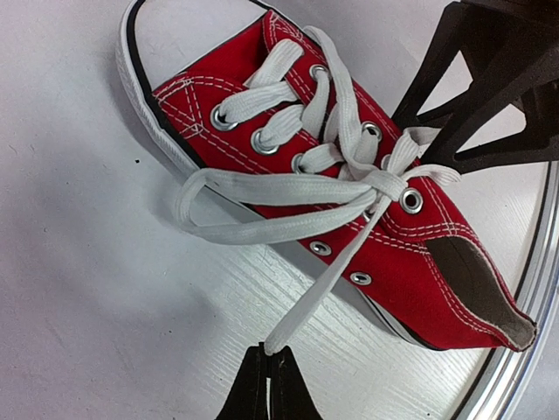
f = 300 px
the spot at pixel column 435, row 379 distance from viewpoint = 166 millimetres
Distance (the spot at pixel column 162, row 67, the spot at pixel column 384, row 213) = 97 millimetres
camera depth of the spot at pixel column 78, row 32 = 124 millimetres
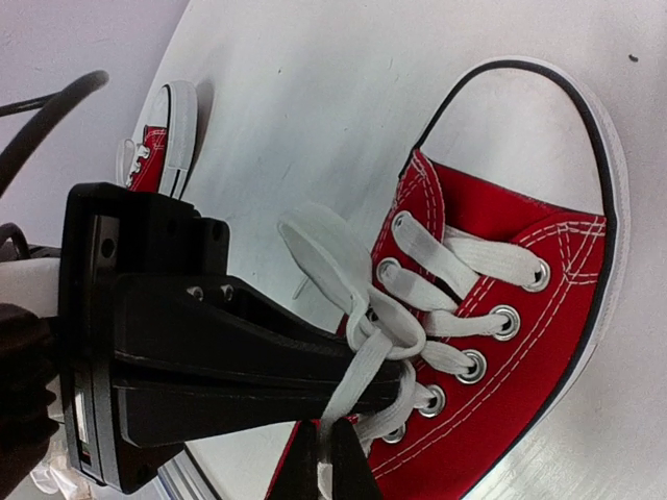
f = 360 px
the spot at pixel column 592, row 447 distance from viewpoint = 97 millimetres
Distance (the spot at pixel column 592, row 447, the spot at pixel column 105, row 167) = 633 millimetres
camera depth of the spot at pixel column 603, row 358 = 101 millimetres
